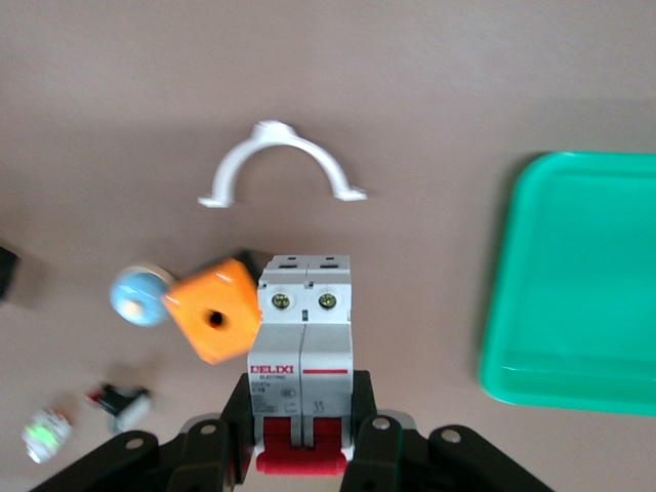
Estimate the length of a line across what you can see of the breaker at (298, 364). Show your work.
Actual size ≈ 3.5 cm
Edges: (248, 364), (352, 364)
Size in pixels = 352 - 248 = 104 px
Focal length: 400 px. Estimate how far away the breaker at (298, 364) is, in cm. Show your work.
Distance from the camera = focal length * actual size / size in pixels = 400 * 3.5 / 104 = 13.5 cm
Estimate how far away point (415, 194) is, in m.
0.376
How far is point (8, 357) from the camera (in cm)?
49.4
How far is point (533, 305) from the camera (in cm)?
40.5
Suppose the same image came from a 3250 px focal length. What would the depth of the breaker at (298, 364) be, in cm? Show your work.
Distance from the camera = focal length * actual size / size in pixels = 3250 * 3.5 / 104 = 109.4 cm
